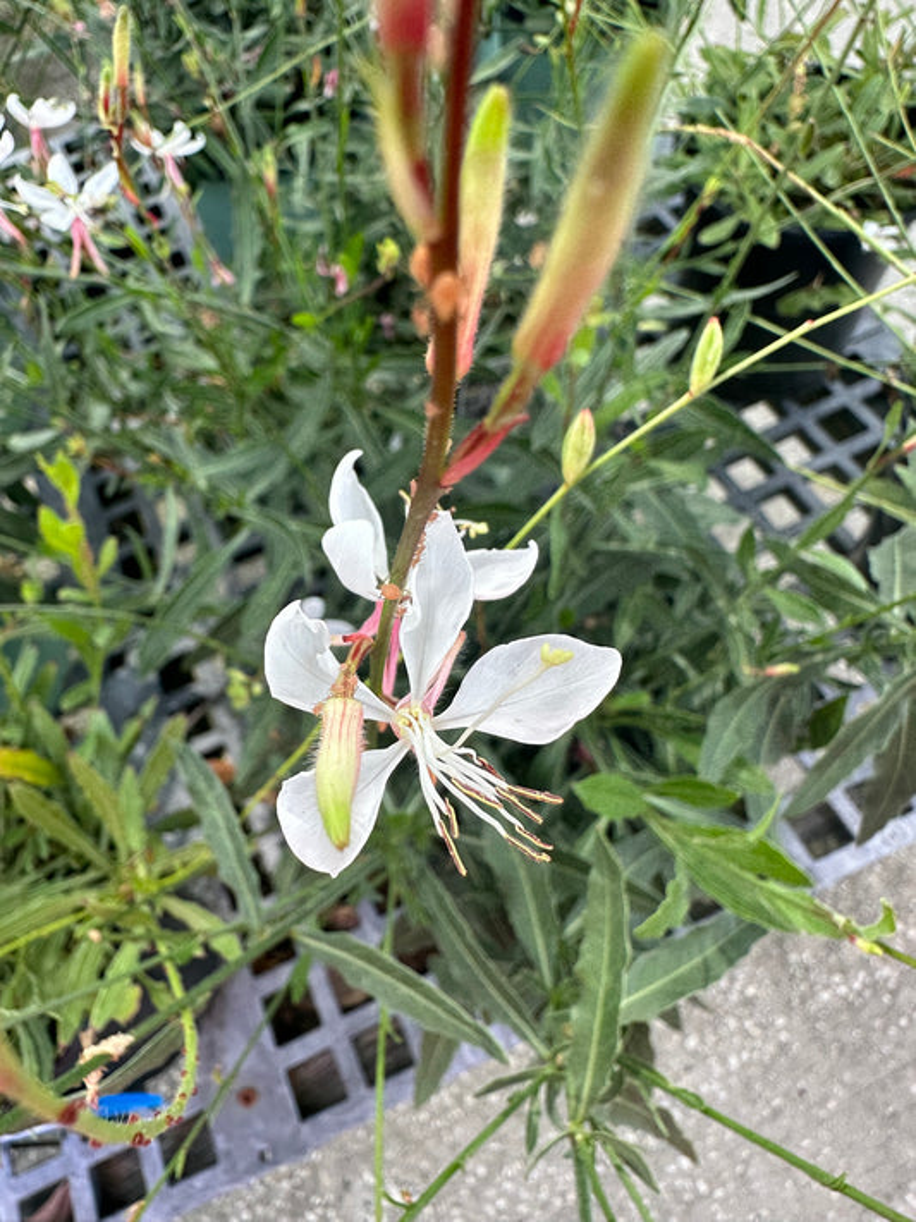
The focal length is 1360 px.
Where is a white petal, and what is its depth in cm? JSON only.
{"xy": [531, 690], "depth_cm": 12.0}
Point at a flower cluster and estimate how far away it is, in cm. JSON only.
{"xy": [416, 719], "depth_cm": 12.3}
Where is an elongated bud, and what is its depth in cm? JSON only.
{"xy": [595, 207], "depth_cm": 7.4}
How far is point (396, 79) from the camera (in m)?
0.07
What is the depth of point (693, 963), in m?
0.17
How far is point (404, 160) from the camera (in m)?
0.07
